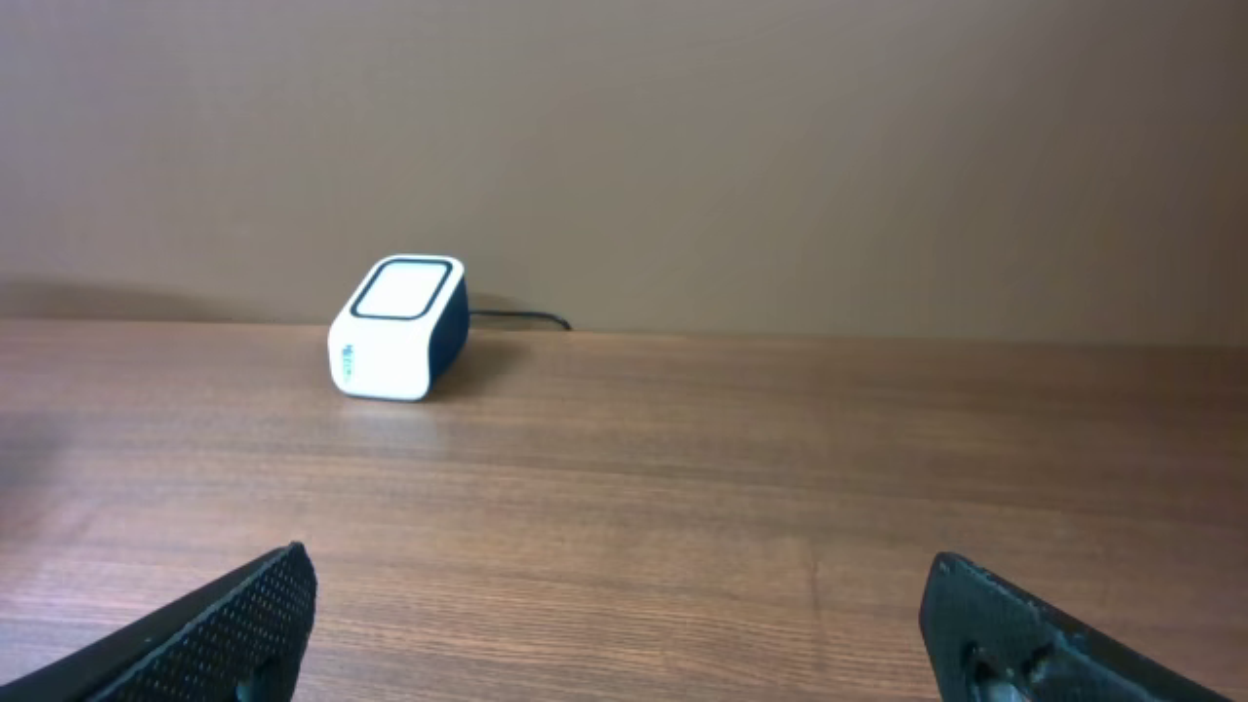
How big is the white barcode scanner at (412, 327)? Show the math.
Actual size ≈ 11.0 cm
Endpoints: (333, 322), (467, 331)
Size in the image = √((467 − 333)² + (331 − 322)²) = 134 px
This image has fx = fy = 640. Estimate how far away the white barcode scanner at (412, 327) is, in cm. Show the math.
Depth = focal length × actual size ÷ size in the image = 640 × 11.0 ÷ 134 = 52.5 cm
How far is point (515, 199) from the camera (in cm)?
59.4
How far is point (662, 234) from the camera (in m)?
0.592
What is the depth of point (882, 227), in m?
0.565
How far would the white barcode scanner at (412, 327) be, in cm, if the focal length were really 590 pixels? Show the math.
Depth = focal length × actual size ÷ size in the image = 590 × 11.0 ÷ 134 = 48.4 cm
